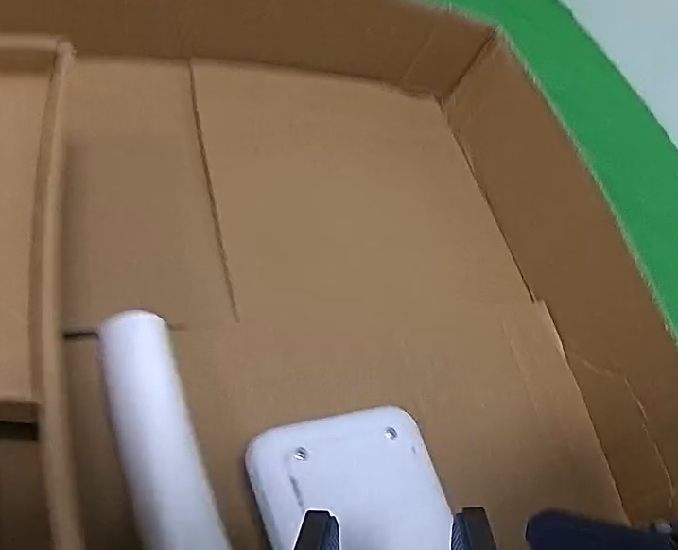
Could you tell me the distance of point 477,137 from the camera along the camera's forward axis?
358mm

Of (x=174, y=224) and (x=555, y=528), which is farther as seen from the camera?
(x=174, y=224)

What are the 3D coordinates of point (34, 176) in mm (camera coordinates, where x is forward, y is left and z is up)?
(173, 100, 36)

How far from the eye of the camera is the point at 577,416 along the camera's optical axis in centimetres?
27.6

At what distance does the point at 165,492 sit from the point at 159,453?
0.039 feet

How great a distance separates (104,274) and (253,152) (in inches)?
4.15

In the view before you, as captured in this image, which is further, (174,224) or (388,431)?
(174,224)

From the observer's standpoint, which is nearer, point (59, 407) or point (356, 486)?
point (59, 407)

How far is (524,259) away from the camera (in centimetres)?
32.3

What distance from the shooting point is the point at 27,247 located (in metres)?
0.160

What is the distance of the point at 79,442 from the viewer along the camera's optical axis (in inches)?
7.10

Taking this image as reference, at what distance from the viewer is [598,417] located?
0.273m

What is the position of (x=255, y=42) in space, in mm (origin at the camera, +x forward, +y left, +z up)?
(316, 49, 135)

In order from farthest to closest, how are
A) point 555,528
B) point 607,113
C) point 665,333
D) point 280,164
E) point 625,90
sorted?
point 625,90
point 607,113
point 280,164
point 665,333
point 555,528

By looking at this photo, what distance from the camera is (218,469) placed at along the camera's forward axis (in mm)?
195

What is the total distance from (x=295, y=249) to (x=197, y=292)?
5.3 cm

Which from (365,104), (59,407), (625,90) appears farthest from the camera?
(625,90)

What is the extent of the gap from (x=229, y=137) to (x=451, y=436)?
0.598 feet

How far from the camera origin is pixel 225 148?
28.5 centimetres

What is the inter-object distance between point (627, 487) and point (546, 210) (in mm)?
156

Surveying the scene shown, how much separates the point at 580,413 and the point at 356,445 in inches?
5.76

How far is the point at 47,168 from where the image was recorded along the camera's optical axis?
166 mm

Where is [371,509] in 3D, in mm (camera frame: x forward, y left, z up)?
(181, -10, -77)
